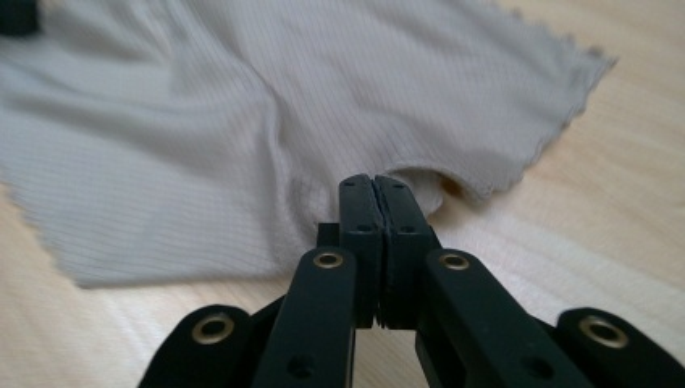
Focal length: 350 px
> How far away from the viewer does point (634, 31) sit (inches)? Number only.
6.7
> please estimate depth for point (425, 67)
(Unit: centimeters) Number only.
16.3
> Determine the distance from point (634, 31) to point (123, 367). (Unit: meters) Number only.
0.259
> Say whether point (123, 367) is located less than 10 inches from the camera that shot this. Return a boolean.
true
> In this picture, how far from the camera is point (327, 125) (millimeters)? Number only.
139
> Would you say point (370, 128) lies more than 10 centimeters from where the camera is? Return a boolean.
true
